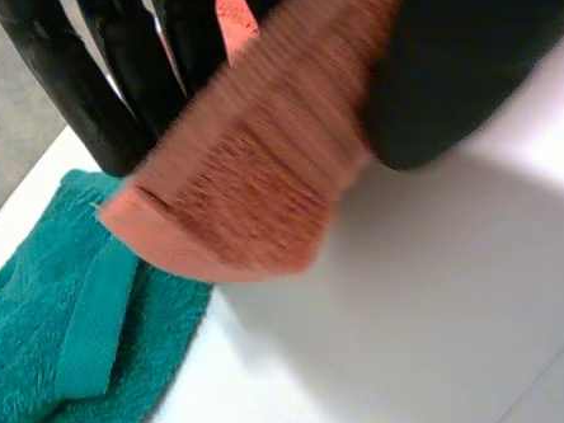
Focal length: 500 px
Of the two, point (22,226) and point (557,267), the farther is point (22,226).
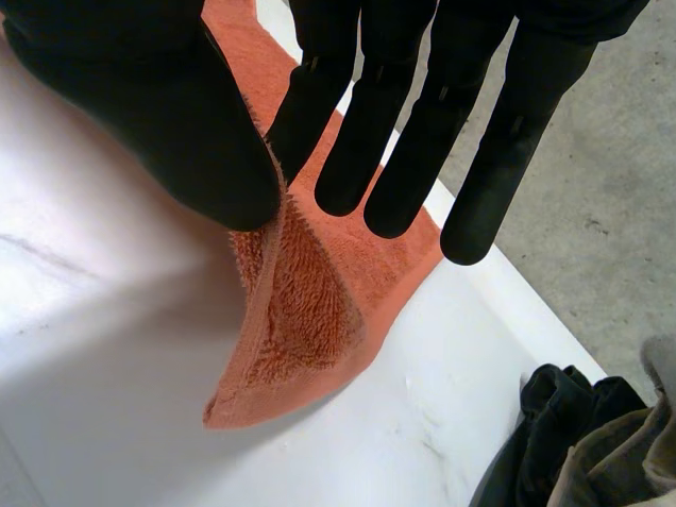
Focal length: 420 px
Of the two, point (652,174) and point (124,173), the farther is point (652,174).
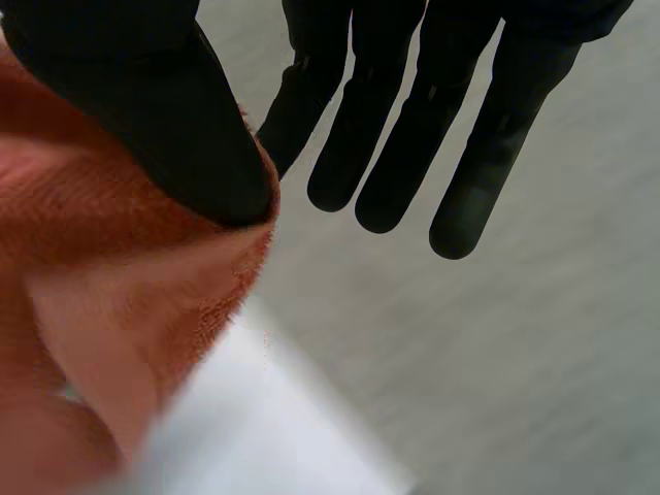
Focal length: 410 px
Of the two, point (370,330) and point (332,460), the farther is point (370,330).
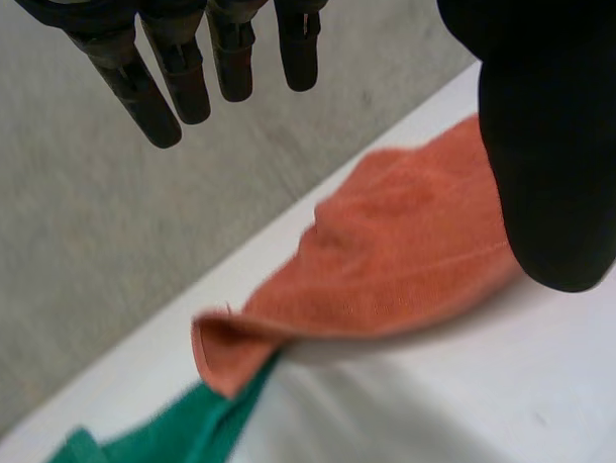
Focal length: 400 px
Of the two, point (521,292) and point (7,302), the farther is point (7,302).
